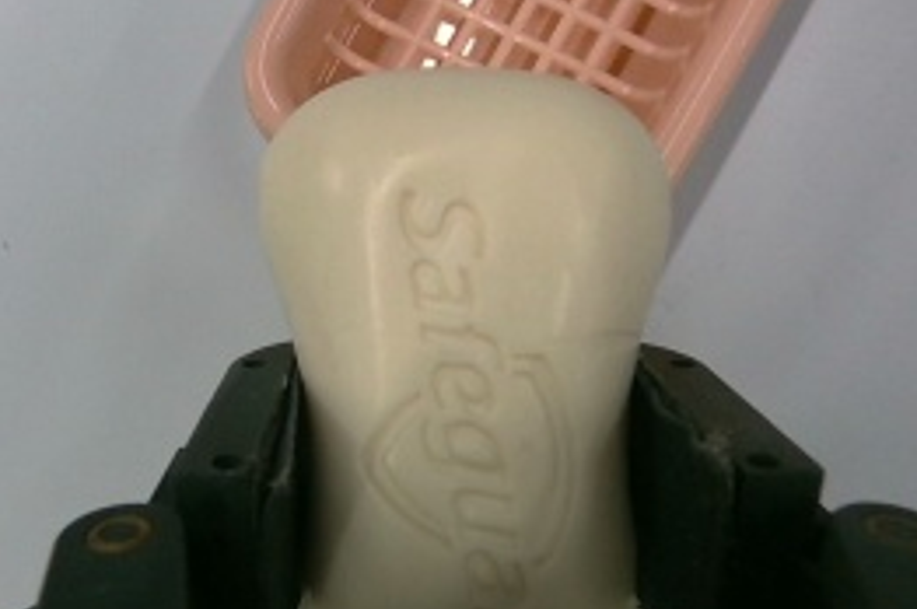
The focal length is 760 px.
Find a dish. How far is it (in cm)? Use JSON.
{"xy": [498, 8], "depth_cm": 16.4}
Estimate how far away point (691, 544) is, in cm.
7.6
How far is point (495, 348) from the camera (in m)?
0.081
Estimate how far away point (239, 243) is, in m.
0.179
